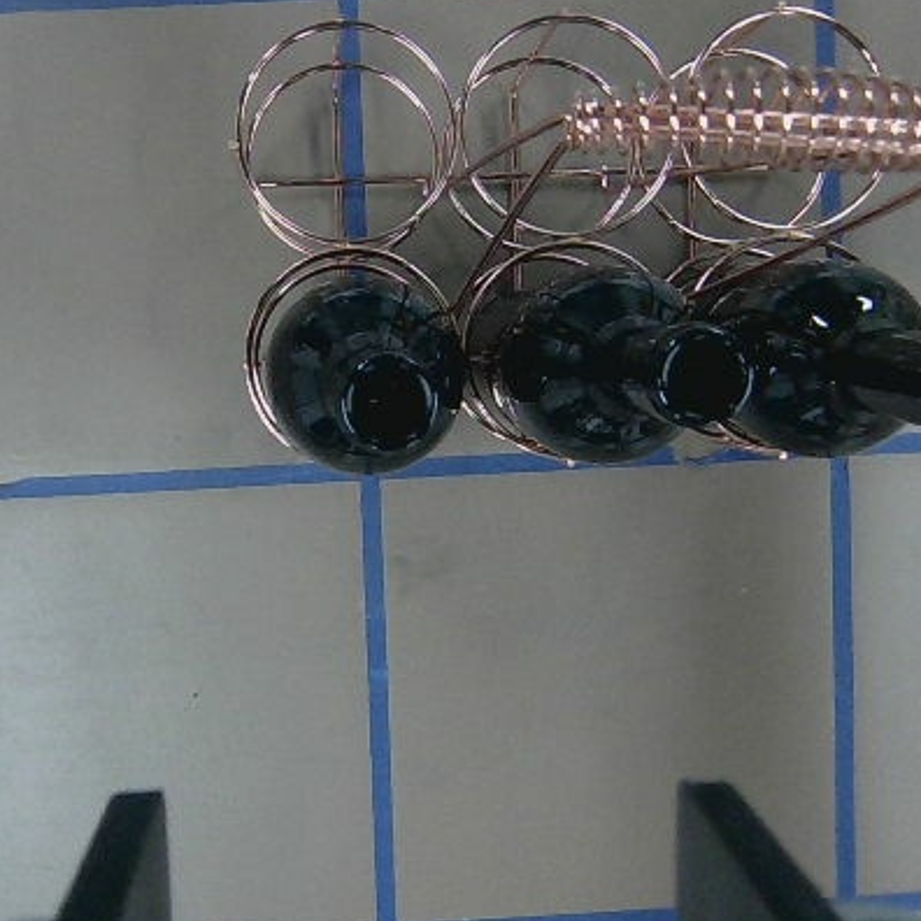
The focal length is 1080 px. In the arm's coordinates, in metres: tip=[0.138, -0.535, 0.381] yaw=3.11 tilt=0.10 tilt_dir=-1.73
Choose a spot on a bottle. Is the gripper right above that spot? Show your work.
Bottle: at (847, 357)
Where the gripper would land: (355, 551)
Offset right in the picture ≈ 0.158 m
Offset up in the picture ≈ 0.082 m
Picture right, in the arm's axes = (cos(yaw), sin(yaw)) = (cos(3.11), sin(3.11)) = (-1.000, 0.032)
Picture up, in the arm's axes = (-sin(yaw), cos(yaw)) = (-0.032, -1.000)
Move = offset right × picture right + offset up × picture up = 0.158 × (-1.000, 0.032) + 0.082 × (-0.032, -1.000) = (-0.161, -0.077) m
New position = tip + move = (0.138, -0.535) + (-0.161, -0.077) = (-0.023, -0.612) m
Distance to move = √((-0.161)² + (-0.077)²) = 0.178 m
Lined up (within 0.02 m)? 0.178 ≥ 0.02, so no
